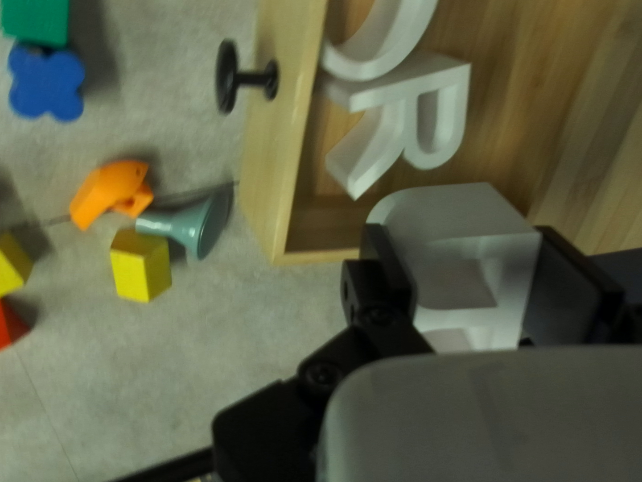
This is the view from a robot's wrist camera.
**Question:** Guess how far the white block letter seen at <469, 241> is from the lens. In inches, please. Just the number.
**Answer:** 5.7

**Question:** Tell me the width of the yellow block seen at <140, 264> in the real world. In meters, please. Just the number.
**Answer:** 0.040

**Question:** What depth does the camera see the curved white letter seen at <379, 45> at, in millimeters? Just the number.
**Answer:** 221

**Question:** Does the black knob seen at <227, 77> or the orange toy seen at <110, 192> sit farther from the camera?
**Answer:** orange toy

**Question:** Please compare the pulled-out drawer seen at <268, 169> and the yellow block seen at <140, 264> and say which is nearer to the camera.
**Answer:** pulled-out drawer

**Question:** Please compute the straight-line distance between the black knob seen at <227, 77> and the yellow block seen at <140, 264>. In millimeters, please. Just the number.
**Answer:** 170

